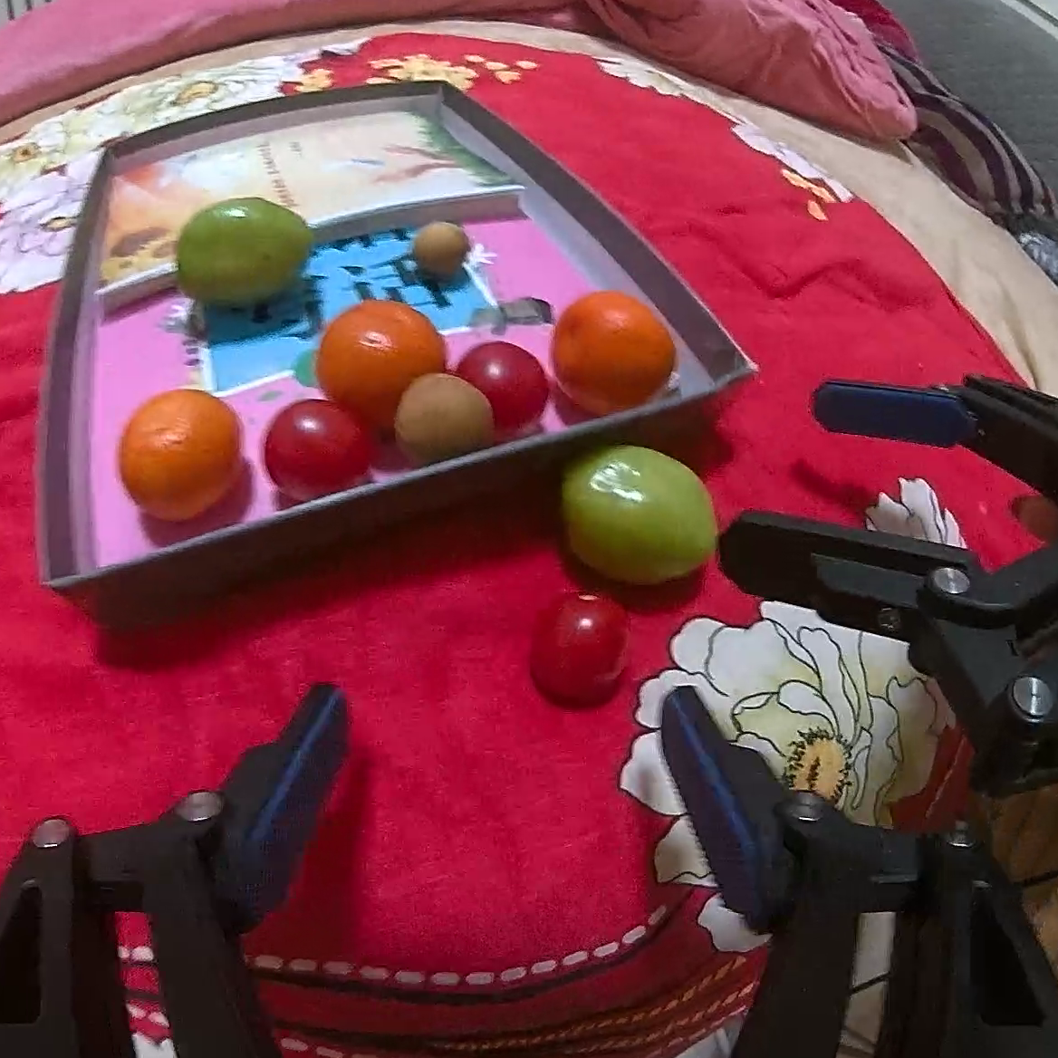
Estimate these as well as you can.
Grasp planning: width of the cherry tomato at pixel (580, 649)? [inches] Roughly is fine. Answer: I'd estimate 1 in.
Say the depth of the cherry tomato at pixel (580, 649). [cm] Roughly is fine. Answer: I'd say 14 cm.
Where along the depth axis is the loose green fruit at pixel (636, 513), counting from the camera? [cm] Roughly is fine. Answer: Roughly 15 cm.
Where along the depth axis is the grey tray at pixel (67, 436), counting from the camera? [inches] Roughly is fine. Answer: The depth is 5 in.
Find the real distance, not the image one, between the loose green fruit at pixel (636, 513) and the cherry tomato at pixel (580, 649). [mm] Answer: Roughly 39 mm.
